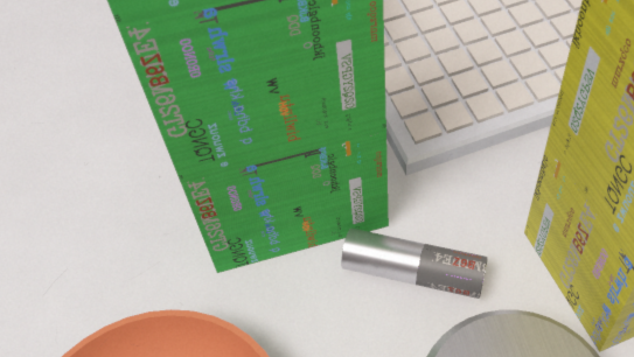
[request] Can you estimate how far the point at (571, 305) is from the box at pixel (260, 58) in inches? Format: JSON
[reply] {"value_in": 7.7}
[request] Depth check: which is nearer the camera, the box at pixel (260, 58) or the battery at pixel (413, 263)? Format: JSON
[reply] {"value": "box"}
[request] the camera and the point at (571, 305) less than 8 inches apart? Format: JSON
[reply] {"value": false}
